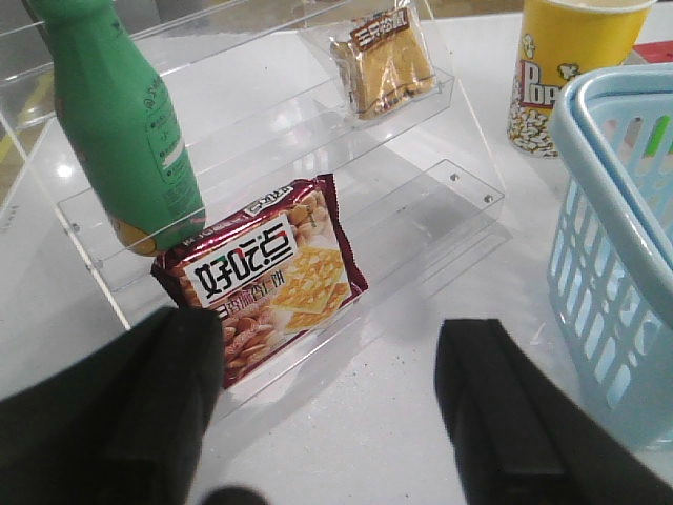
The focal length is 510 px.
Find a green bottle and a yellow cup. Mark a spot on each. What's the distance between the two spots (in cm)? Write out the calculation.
Green bottle: pixel (116, 115), depth ≈ 29.4 cm
Yellow cup: pixel (571, 37), depth ≈ 47.2 cm
Offset across the image ≈ 35.5 cm
Depth offset = 47.2 − 29.4 = 17.8 cm
Distance = √(offset across the image² + depth offset²) = √(35.5² + 17.8²) = 39.7 cm
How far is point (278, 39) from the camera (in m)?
0.818
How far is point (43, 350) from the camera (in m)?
0.443
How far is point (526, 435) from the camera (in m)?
0.077
